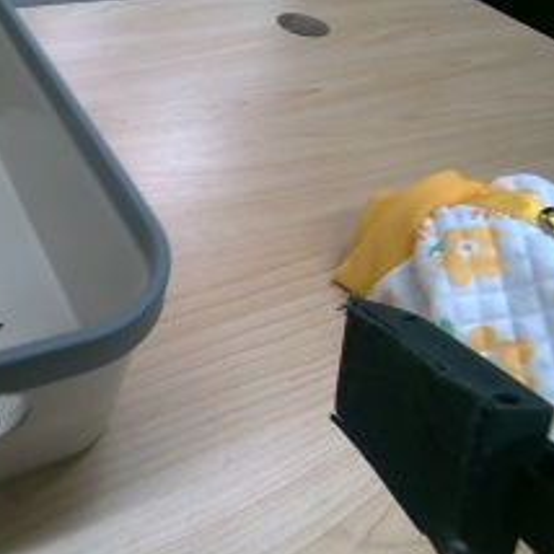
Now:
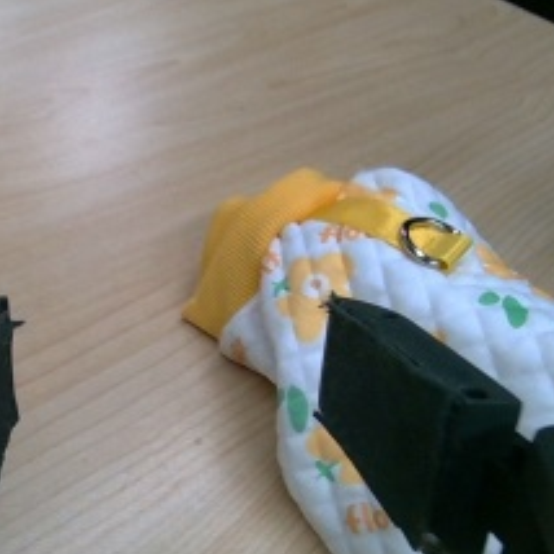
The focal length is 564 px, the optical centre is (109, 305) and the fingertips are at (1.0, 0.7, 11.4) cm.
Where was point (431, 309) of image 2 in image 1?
out of view
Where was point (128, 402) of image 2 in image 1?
[290, 332]
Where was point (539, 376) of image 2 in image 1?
out of view
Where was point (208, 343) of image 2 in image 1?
[354, 299]
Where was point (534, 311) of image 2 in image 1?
out of view
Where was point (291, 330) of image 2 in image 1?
[445, 277]
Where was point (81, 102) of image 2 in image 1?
[242, 111]
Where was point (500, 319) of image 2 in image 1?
out of view
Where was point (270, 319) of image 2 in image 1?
[425, 272]
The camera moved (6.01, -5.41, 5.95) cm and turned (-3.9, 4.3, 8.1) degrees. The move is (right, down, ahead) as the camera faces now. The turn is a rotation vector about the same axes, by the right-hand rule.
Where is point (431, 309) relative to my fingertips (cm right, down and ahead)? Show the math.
In image 1: out of view, so can't triangulate
Depth ≈ 16.8 cm
Right of the camera = (x - centre x) × depth / focal length = (431 - 109) × 16.8 / 564 = 9.6 cm
Down from the camera = (y - centre y) × depth / focal length = (309 - 305) × 16.8 / 564 = 0.1 cm
Offset = (right, down, depth) - fingertips = (9.6, 0.1, 16.8) - (1.0, 0.7, 11.4) = (8.6, -0.6, 5.4) cm
Between the fingers? no
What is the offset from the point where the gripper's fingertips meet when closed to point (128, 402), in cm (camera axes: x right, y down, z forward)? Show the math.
In image 1: (290, 332)
Lens distortion: small
With the camera's turn undone = (290, 332) rotated by (3.9, -4.3, -8.1) degrees = (244, 271)
Disparity in y = 271 - 402 = -131 px
Pixels from centre = 271 - 305 = -34 px
Depth = (focal length × move down - pixels from centre × move ahead) / disparity = (564 × (-5.41) - (-34) × 5.95) / (-131) = (-3051.24 - (-202.3)) / (-131) = -2848.94 / (-131) = 21.7 cm
Right of the camera = (x - centre x) × depth / focal length = (128 - 109) × 21.7 / 564 = 0.7 cm
Down from the camera = (y - centre y) × depth / focal length = (402 - 305) × 21.7 / 564 = 3.7 cm
Offset = (right, down, depth) - fingertips = (0.7, 3.7, 21.7) - (1.0, 0.7, 11.4) = (-0.3, 3.0, 10.3) cm
Between the fingers? no
